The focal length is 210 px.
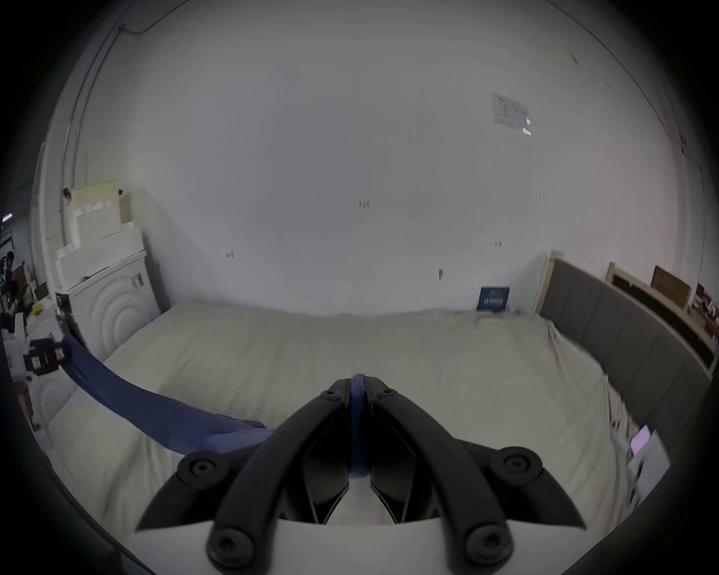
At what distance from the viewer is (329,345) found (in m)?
0.716

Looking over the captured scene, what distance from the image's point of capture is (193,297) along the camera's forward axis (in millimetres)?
1003

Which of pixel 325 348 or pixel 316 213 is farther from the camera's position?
pixel 316 213

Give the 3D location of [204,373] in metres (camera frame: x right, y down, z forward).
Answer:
(-0.494, 0.273, 0.525)

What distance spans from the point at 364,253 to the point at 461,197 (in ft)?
1.551

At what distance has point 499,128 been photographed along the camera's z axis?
24.53 inches

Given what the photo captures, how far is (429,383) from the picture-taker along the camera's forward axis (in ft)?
1.778

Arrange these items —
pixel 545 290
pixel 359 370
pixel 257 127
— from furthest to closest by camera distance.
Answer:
pixel 545 290
pixel 257 127
pixel 359 370

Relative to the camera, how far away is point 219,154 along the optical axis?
2.319 feet

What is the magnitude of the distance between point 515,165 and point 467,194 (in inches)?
12.12

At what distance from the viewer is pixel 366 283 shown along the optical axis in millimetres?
926

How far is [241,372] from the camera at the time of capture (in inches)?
22.08

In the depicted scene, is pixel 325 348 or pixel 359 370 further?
pixel 325 348

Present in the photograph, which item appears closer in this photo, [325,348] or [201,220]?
[325,348]

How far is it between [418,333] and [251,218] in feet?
2.789

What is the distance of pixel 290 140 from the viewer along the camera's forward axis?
0.700m

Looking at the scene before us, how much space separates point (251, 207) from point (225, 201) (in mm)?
147

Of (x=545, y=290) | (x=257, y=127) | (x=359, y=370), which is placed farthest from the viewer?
(x=545, y=290)

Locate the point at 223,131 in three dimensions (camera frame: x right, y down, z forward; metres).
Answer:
(-0.617, -0.710, 0.661)

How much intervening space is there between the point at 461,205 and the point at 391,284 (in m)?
0.457

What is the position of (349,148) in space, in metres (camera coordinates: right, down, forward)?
(-0.040, -0.544, 0.713)

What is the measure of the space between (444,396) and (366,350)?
29.8 cm

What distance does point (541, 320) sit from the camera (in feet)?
2.510
